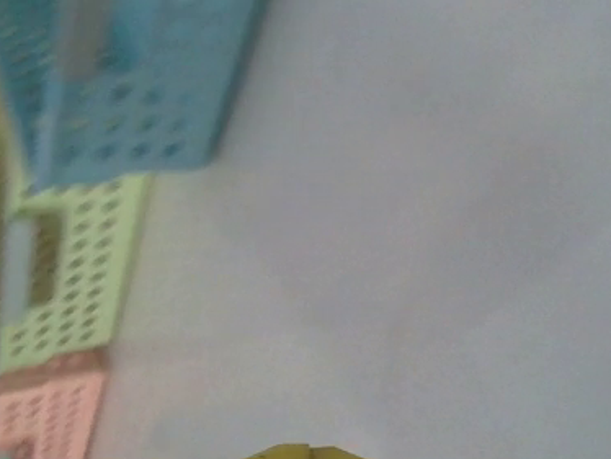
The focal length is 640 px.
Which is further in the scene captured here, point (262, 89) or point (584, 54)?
point (262, 89)

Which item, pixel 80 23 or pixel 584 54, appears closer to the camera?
pixel 584 54

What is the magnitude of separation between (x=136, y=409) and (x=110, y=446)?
8.4cm

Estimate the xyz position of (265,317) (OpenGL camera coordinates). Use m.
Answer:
(-0.018, -0.040, -0.289)

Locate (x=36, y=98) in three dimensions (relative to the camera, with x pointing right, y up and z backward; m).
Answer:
(-0.135, 0.065, -0.322)

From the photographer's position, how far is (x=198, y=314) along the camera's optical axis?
348 mm

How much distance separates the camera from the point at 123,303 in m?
0.451

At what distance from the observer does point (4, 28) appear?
0.362 metres

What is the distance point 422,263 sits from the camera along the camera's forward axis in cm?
20.4

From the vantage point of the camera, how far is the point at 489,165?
180 mm

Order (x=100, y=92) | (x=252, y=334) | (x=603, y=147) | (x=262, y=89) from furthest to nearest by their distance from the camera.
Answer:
(x=252, y=334) > (x=262, y=89) > (x=100, y=92) > (x=603, y=147)

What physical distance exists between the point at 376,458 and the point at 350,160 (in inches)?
4.23

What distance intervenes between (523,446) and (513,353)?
0.026m

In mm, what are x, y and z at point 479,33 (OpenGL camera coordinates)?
(48, 54, -180)

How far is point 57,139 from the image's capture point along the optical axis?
9.99 inches

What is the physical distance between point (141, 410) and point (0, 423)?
0.358 ft

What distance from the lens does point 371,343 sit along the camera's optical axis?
0.747 ft

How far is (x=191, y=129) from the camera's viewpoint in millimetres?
295

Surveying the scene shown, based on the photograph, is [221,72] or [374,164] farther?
[221,72]

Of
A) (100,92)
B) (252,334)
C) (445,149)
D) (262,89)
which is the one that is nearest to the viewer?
(445,149)

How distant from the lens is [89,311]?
43.4 cm

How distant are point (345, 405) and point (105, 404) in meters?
0.322

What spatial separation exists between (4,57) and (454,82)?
259 millimetres
